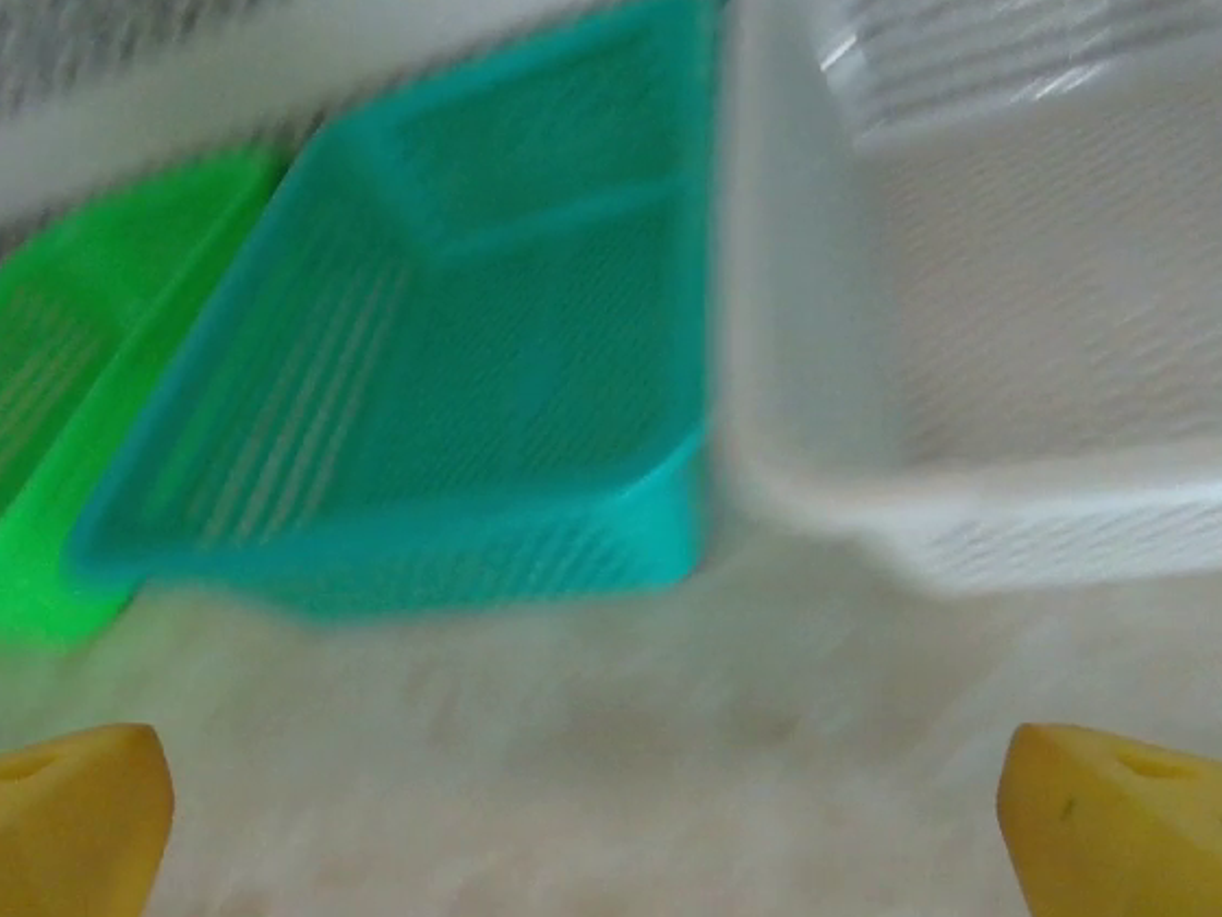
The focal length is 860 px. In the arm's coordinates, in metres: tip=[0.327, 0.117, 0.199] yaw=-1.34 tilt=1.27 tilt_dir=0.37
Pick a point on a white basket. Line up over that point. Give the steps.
White basket: at (1002, 359)
Where the gripper would land: below the picture
Error right in the picture ≈ 0.103 m
Error up in the picture ≈ 0.220 m
Picture right, in the arm's axes = (cos(yaw), sin(yaw)) = (cos(-1.34), sin(-1.34)) = (0.229, -0.973)
Picture up, in the arm's axes = (-sin(yaw), cos(yaw)) = (0.973, 0.229)
Move = error right × picture right + error up × picture up = 0.103 × (0.229, -0.973) + 0.220 × (0.973, 0.229) = (0.238, -0.050) m
New position = tip + move = (0.327, 0.117) + (0.238, -0.050) = (0.565, 0.067) m
Length of the move = √(0.238² + (-0.050)²) = 0.243 m
Already lined up (within 0.02 m)? 0.243 ≥ 0.02, so no
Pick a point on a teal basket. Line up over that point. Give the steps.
Teal basket: at (430, 400)
Where the gripper would land: below the picture
Error right in the picture ≈ -0.167 m
Error up in the picture ≈ 0.316 m
Picture right, in the arm's axes = (cos(yaw), sin(yaw)) = (cos(-1.34), sin(-1.34)) = (0.229, -0.973)
Picture up, in the arm's axes = (-sin(yaw), cos(yaw)) = (0.973, 0.229)
Move = error right × picture right + error up × picture up = -0.167 × (0.229, -0.973) + 0.316 × (0.973, 0.229) = (0.269, 0.235) m
New position = tip + move = (0.327, 0.117) + (0.269, 0.235) = (0.596, 0.352) m
Length of the move = √(0.269² + 0.235²) = 0.357 m
Already lined up (within 0.02 m)? 0.357 ≥ 0.02, so no
